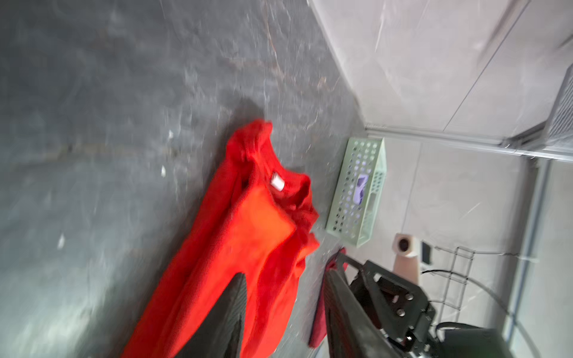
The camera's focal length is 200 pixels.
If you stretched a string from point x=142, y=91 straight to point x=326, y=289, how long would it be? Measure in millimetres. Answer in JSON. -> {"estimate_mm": 144}
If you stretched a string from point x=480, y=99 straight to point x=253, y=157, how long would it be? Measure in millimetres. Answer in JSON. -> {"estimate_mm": 533}
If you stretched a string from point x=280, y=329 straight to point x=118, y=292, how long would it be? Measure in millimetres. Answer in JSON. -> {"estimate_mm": 228}
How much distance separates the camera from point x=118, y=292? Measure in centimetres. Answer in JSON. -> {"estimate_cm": 13}
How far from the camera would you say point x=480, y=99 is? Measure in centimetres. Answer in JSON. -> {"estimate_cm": 43}
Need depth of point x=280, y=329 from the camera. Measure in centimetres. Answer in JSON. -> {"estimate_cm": 28}
